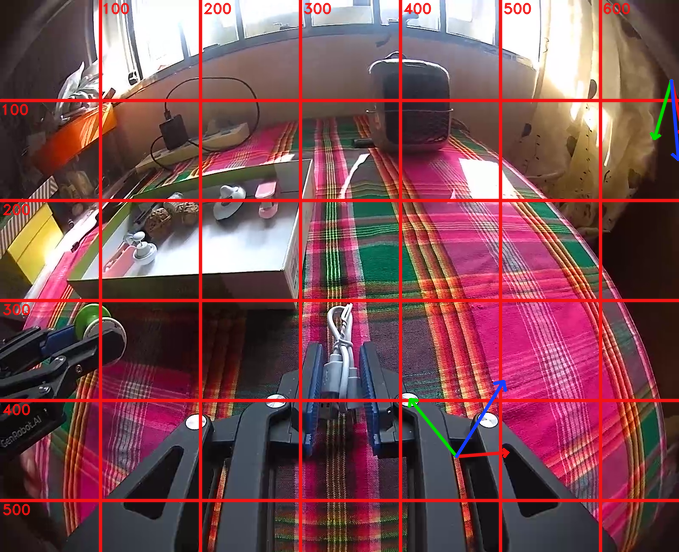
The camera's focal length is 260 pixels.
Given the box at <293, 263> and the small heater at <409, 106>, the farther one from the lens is the small heater.
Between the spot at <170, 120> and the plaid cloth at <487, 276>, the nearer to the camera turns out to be the plaid cloth at <487, 276>.
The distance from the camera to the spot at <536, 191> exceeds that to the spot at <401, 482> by six inches.
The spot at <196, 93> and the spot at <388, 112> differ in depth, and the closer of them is the spot at <388, 112>.
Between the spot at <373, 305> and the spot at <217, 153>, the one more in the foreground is the spot at <373, 305>.
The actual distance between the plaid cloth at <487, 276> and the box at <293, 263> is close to five inches.
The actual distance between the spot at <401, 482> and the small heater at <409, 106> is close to fourteen inches.
